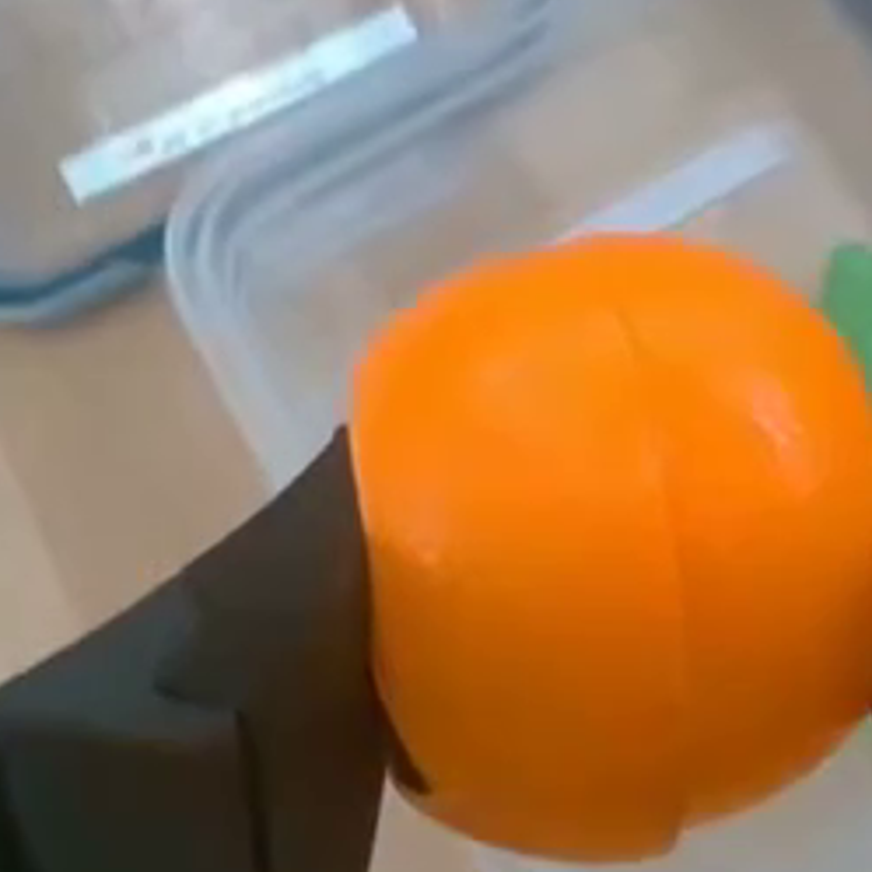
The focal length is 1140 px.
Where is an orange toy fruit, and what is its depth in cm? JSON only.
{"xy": [618, 439], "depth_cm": 8.3}
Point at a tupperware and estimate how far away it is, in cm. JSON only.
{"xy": [765, 82], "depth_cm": 29.6}
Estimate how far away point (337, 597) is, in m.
0.073
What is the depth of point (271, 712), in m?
0.062
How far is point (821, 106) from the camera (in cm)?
29.4
